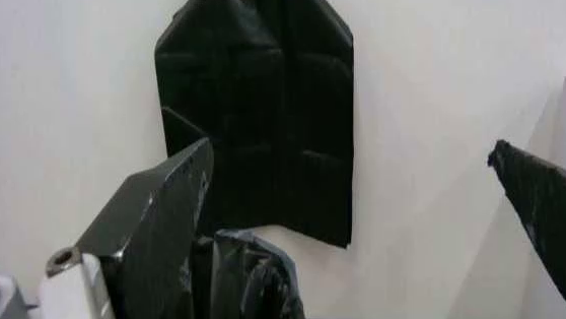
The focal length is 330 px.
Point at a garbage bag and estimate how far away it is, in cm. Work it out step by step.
Location: (255, 54)
Opposite edges: (156, 70), (353, 72)
Size in pixels = √((353 - 156)² + (72 - 70)²) = 197 px
Physical size ≈ 29.5 cm
Distance = focal length · physical size / size in pixels = 330 · 29.5 / 197 = 49.4 cm
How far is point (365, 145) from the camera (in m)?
0.556
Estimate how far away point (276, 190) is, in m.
0.561
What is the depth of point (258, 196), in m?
0.569
